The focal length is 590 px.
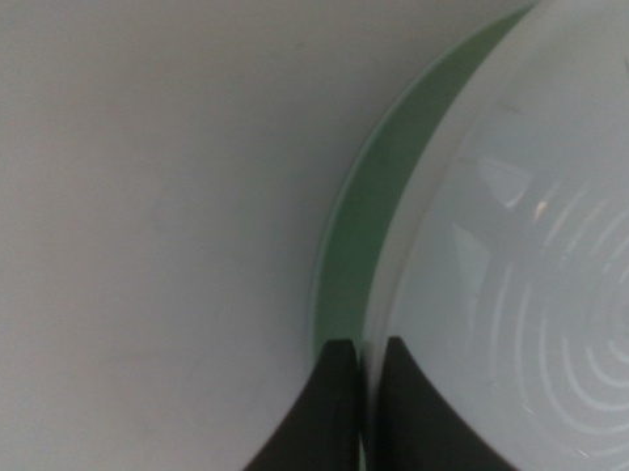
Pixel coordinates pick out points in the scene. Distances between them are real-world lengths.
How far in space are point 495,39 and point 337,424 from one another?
0.405 ft

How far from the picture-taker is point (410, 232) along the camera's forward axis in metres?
0.157

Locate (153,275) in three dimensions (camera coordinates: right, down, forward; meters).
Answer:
(-0.042, 0.010, 0.159)

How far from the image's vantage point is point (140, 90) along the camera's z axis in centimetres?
15.6

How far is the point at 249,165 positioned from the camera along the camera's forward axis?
0.532 feet

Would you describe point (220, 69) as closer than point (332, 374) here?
No

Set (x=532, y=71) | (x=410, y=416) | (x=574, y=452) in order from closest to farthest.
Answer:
(x=410, y=416) < (x=532, y=71) < (x=574, y=452)

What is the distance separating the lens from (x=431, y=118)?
164 mm

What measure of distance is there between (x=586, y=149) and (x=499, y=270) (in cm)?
3.9

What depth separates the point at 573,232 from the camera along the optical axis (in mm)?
158

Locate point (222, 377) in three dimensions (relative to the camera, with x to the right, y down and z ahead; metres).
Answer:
(-0.025, 0.038, 0.162)

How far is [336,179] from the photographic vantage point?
0.549ft

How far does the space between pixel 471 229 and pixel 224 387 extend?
0.258ft

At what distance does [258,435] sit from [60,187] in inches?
3.29

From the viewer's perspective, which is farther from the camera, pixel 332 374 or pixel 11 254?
pixel 11 254

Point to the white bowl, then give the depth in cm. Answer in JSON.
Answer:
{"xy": [586, 262], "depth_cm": 16.0}

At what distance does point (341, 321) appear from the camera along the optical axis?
0.533 feet

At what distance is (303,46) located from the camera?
164 mm
